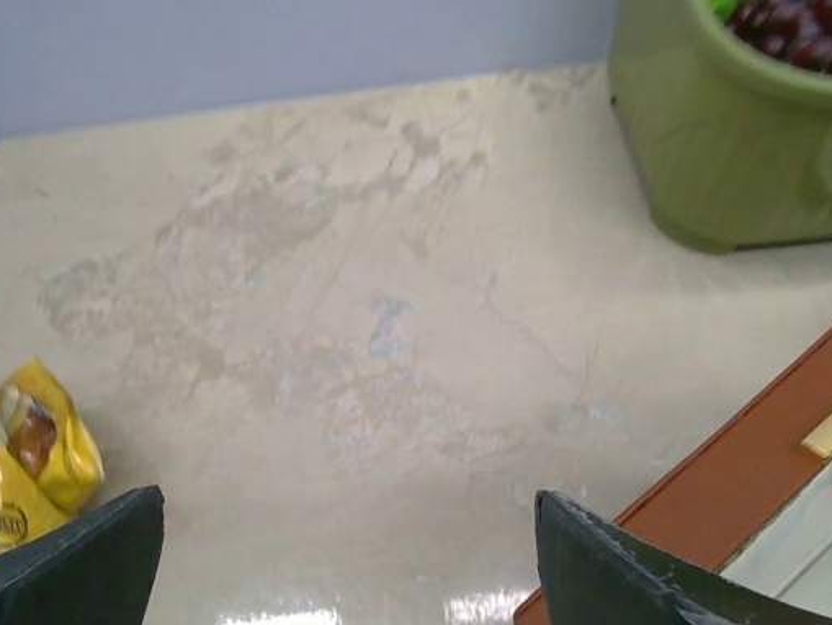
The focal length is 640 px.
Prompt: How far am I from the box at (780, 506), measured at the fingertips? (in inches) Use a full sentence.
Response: Measured at the fingertips, my distance to the box at (780, 506) is 5.1 in.

